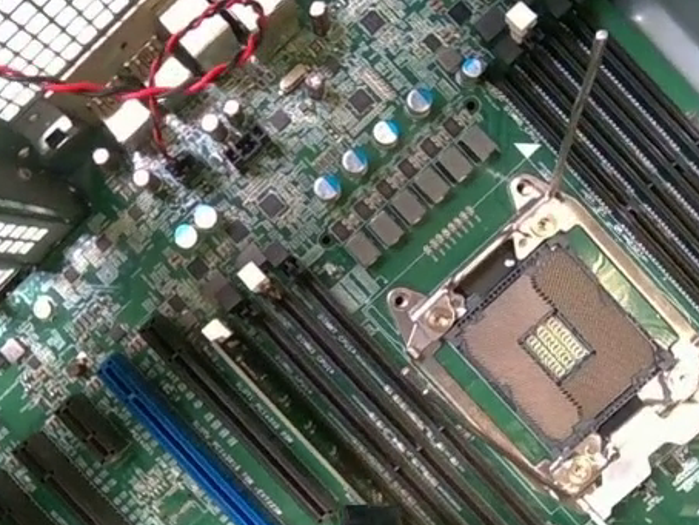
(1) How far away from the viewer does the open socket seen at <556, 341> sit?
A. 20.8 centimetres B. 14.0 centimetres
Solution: A
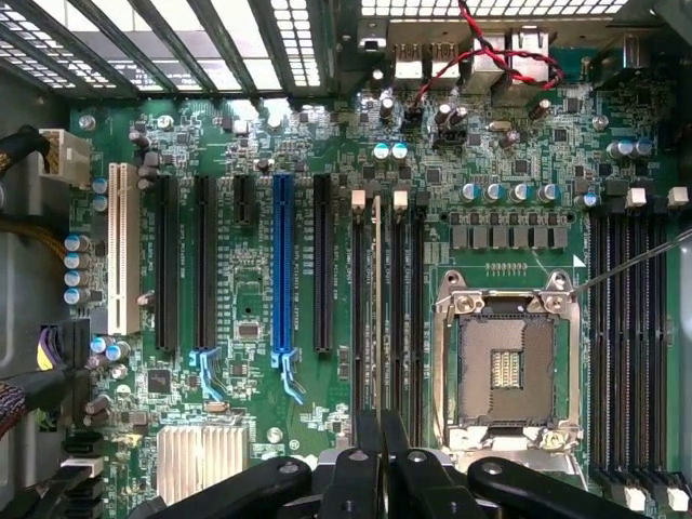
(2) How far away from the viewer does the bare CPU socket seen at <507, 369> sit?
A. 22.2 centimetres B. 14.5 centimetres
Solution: A
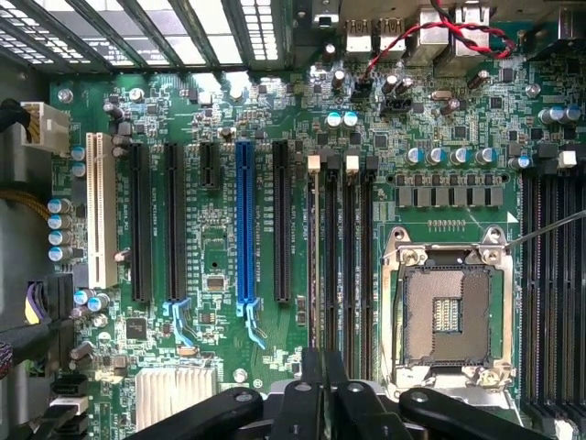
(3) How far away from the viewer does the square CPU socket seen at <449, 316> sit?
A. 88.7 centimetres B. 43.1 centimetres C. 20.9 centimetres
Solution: C
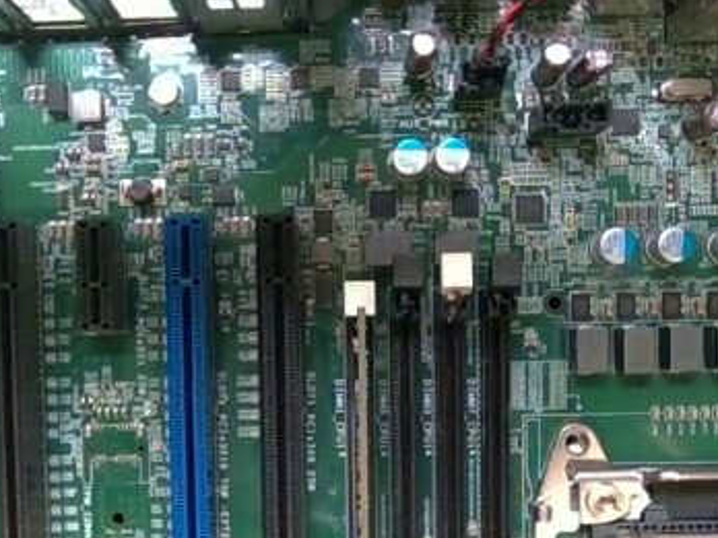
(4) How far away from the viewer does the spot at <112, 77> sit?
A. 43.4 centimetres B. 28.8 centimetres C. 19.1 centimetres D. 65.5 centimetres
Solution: C
